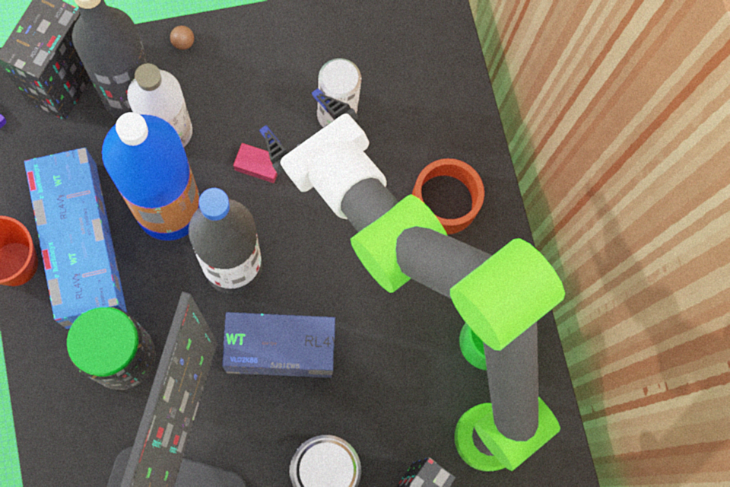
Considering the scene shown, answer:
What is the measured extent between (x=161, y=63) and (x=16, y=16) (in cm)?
86.2

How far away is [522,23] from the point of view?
1.355 meters

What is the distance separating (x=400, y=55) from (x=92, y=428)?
652mm

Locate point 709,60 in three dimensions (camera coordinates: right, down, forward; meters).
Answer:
(0.292, -0.155, 0.866)

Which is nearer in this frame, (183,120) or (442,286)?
(442,286)

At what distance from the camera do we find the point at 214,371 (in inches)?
51.72

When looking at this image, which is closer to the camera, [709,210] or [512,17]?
[709,210]

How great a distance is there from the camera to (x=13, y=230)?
1.295m

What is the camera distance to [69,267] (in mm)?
1266

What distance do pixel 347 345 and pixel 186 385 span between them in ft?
1.014

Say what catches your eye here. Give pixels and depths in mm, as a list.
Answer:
- box [74, 234]: 1277 mm

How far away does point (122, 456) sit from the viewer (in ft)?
4.172

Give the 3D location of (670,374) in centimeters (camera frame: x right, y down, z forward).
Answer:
(32.7, 14.0, 109.3)

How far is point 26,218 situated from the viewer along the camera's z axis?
4.422 feet

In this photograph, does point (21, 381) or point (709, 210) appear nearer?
point (709, 210)

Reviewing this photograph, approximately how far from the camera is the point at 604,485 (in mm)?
1411

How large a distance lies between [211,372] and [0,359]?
0.808 m

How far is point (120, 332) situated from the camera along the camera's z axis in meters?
1.181
